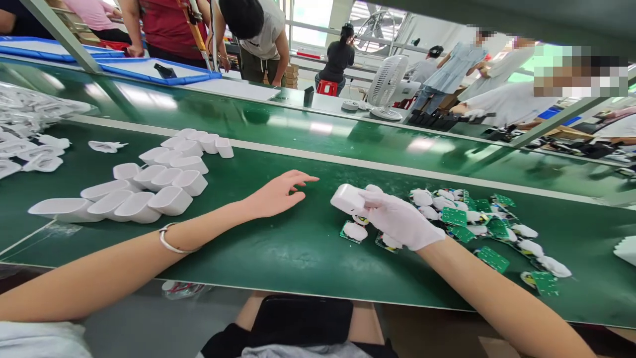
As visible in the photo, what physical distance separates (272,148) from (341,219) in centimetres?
28.3

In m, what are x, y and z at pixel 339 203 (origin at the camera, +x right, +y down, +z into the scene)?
(0.030, 0.044, 0.223)

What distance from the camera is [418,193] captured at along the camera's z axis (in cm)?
35.2

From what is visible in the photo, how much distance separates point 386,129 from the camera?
85.9 cm

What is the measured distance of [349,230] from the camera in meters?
0.267

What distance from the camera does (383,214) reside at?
240 millimetres

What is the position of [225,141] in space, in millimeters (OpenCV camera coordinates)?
(-214, -115, 359)

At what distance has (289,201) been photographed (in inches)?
9.49

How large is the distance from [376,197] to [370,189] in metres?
0.136

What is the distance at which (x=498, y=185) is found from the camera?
0.463 meters

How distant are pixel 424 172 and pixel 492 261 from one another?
0.971 feet

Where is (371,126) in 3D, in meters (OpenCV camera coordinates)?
(0.284, -0.384, 0.849)

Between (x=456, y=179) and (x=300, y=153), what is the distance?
469 mm

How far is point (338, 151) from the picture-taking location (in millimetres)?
494

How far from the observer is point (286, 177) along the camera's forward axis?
0.858ft

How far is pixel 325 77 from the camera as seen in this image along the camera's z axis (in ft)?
8.014

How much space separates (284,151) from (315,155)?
84mm
